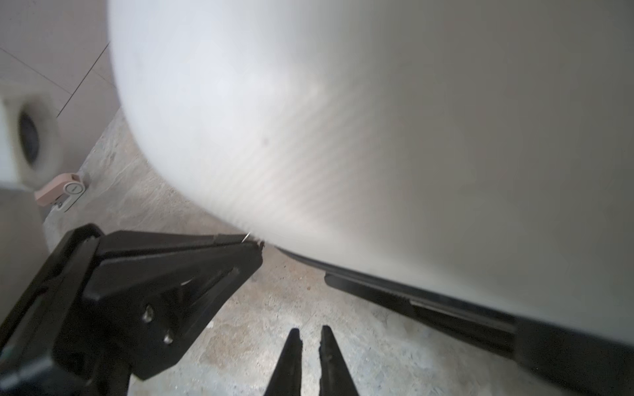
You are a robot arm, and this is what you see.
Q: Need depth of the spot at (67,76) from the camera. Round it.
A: 43 cm.
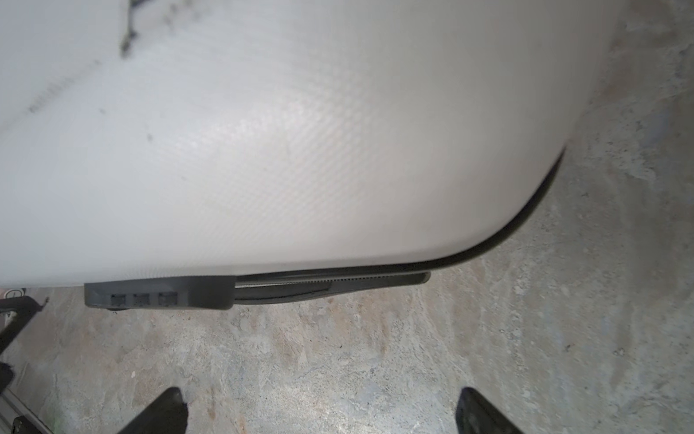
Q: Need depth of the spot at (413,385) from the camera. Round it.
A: 22 cm.
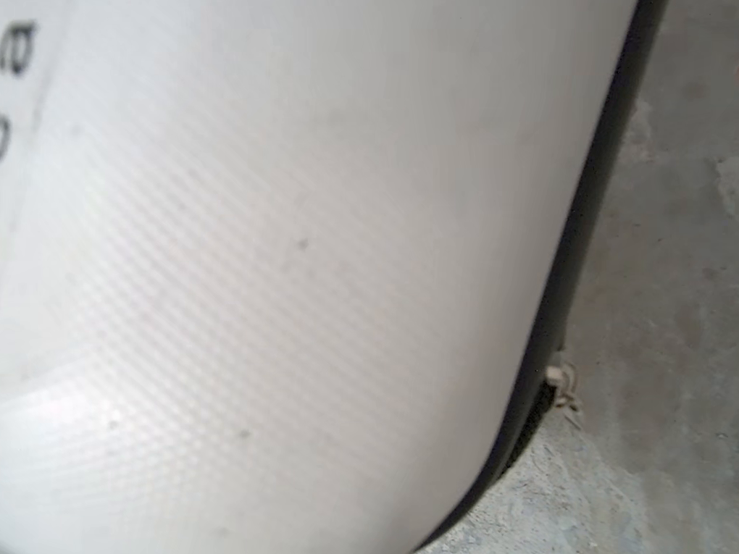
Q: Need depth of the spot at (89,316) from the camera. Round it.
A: 5 cm.
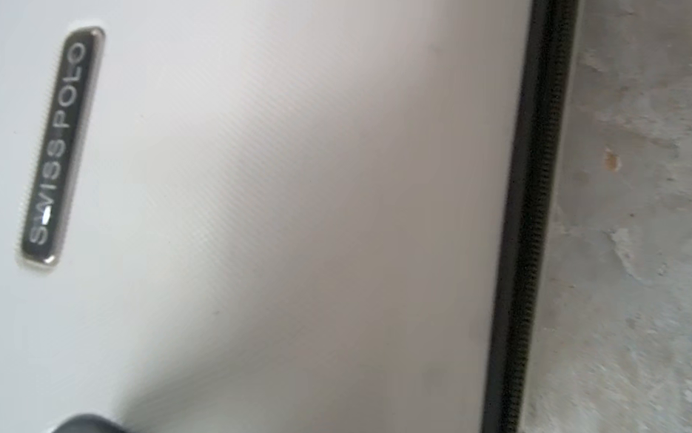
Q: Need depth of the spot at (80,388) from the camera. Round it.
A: 11 cm.
